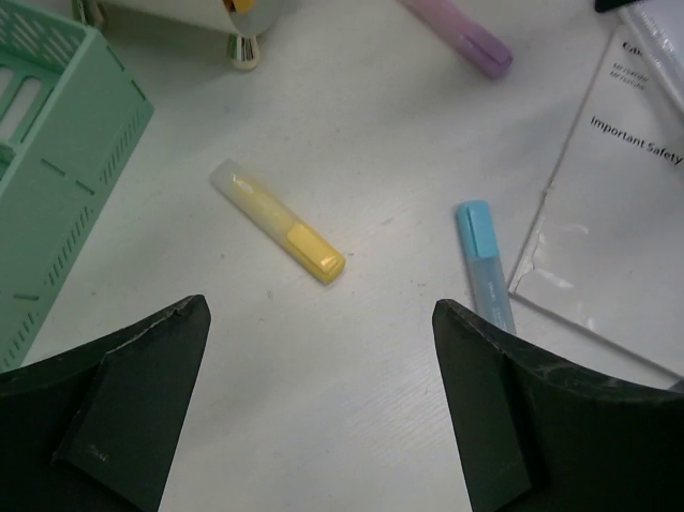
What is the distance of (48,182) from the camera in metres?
0.25

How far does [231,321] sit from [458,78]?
0.867ft

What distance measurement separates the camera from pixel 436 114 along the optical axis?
33.9 cm

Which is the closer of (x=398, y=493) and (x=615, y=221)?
(x=398, y=493)

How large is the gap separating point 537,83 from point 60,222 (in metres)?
0.38

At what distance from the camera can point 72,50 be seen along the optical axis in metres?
0.27

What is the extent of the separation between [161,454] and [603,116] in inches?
15.27

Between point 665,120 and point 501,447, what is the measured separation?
37.4 cm

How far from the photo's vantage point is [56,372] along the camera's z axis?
0.259 feet

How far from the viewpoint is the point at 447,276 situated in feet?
1.03

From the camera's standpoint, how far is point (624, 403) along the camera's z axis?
5.3 centimetres

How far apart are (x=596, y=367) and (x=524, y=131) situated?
0.623 feet

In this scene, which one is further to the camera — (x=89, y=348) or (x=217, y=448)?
(x=217, y=448)

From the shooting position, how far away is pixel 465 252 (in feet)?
1.03

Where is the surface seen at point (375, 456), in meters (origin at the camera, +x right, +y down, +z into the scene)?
(0.023, 0.139, 0.288)

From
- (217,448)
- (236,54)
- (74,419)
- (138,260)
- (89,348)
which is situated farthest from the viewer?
(236,54)

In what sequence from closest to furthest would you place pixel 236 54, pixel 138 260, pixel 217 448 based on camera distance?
pixel 217 448 → pixel 138 260 → pixel 236 54

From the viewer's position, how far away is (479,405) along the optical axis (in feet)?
0.34

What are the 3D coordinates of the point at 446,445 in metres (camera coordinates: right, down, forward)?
(0.073, 0.132, 0.292)

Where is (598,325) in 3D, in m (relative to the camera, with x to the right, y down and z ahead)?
(0.187, 0.051, 0.308)

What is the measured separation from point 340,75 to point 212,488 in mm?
321

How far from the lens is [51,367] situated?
82 millimetres

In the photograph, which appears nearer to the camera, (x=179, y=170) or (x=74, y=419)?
(x=74, y=419)
